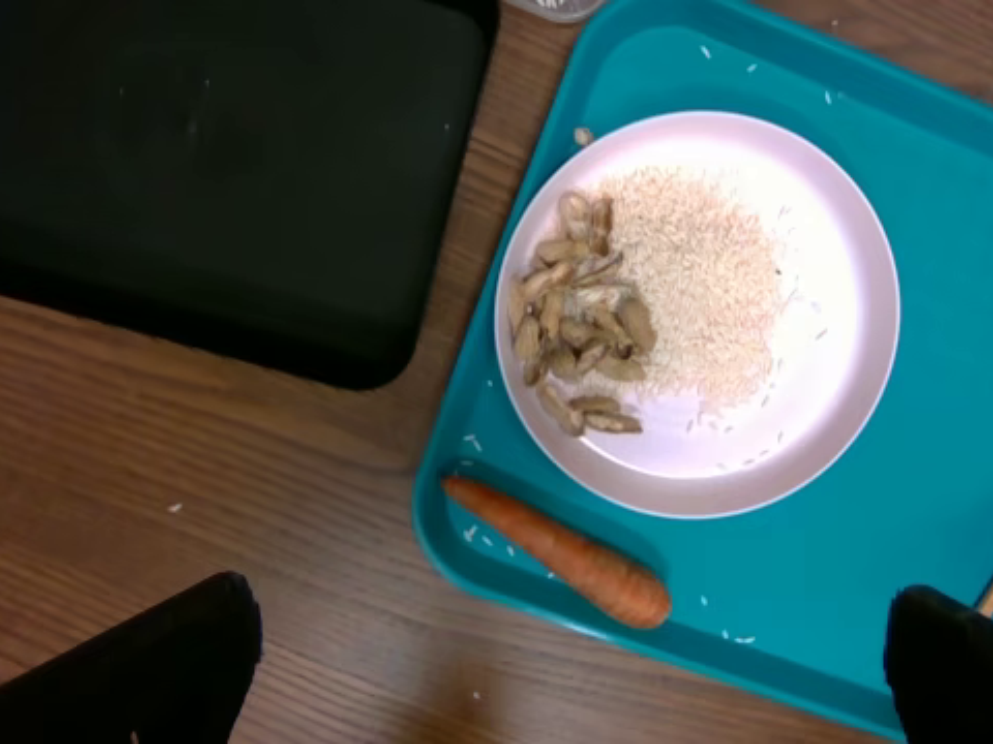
If you swept your gaze across the photo from one side edge to the other, which edge, right or left, should you start from to reach the white round plate located at 712,463 as late as possible? Answer: left
If this photo were flipped horizontally, which side would the white round plate located at 712,463 be on, right or left? Answer: left
